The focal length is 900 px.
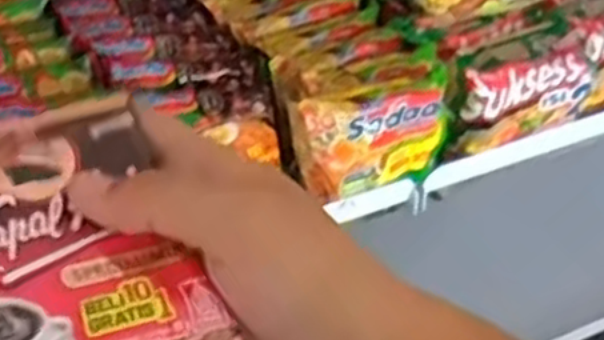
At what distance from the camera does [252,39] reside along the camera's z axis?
0.798 meters

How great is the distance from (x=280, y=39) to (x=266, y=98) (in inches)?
2.96

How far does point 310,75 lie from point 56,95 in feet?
0.699

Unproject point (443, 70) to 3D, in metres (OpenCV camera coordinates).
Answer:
(0.118, -0.084, 0.779)

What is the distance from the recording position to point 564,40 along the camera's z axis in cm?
85.2

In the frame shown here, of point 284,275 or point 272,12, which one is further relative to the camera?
point 272,12

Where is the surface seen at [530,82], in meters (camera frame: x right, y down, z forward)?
(0.193, -0.076, 0.803)

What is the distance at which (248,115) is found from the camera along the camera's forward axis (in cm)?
75.2

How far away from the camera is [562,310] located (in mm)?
1898

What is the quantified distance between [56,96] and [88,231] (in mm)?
487

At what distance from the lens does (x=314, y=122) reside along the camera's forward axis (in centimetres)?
72.2

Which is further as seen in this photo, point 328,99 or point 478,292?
point 478,292

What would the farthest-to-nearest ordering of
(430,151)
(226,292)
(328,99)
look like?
(430,151), (328,99), (226,292)

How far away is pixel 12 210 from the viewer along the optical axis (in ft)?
0.883

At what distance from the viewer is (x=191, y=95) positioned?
29.28 inches

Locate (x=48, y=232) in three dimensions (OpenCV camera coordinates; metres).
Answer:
(-0.077, 0.019, 0.269)

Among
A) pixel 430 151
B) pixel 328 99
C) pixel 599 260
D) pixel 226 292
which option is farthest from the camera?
pixel 599 260

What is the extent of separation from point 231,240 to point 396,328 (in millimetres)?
64

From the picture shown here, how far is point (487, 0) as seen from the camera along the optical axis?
2.764ft

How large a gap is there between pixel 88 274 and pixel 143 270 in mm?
16

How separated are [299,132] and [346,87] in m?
0.058

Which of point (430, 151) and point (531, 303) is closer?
point (430, 151)

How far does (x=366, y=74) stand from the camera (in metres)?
0.779
